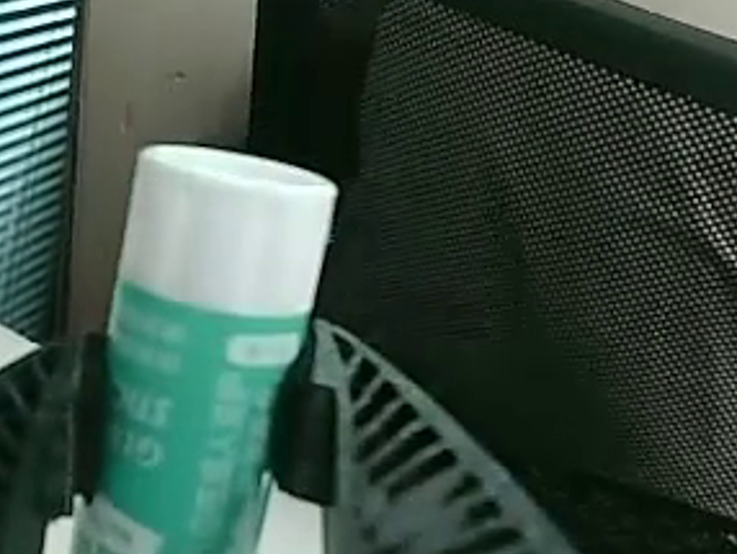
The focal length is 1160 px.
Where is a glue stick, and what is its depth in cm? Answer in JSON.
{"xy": [228, 230], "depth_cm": 12.7}
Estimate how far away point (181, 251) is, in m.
0.128
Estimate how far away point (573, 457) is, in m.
0.659
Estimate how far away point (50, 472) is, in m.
0.112
